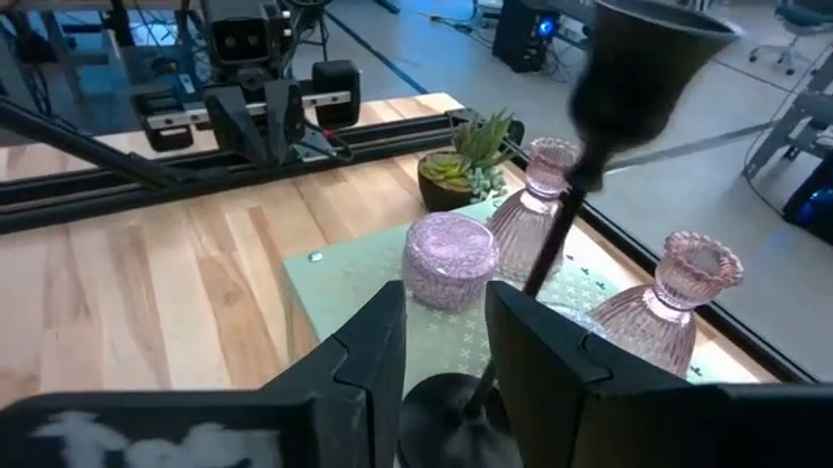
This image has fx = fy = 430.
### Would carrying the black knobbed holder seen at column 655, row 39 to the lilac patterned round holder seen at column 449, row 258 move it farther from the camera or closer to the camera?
Farther.

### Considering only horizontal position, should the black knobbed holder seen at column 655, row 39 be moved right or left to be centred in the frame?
Left.

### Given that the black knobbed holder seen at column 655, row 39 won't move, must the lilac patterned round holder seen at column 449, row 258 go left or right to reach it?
Right.

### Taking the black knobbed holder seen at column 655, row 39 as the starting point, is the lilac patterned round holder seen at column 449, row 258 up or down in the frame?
Down.

